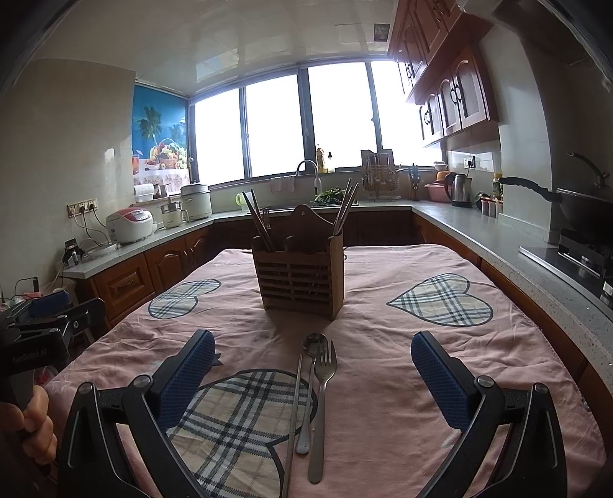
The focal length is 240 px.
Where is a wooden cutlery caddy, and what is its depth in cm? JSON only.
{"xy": [303, 277], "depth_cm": 38.9}
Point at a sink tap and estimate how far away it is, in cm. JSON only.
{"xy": [318, 180], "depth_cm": 187.3}
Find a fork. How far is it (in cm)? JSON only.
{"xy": [326, 362], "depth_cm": 28.8}
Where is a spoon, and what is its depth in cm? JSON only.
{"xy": [303, 445], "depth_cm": 17.6}
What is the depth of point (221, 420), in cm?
20.4
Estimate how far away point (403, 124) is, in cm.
185.5
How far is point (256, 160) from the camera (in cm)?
225.9
